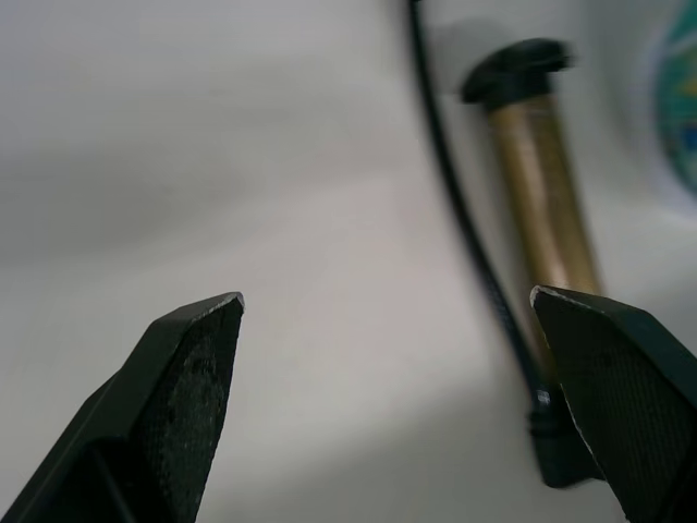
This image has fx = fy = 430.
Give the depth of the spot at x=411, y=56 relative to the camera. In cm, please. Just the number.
17.9

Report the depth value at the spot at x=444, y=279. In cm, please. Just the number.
18.2

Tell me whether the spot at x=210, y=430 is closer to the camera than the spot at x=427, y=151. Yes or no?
yes

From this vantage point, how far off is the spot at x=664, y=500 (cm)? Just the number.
6.2

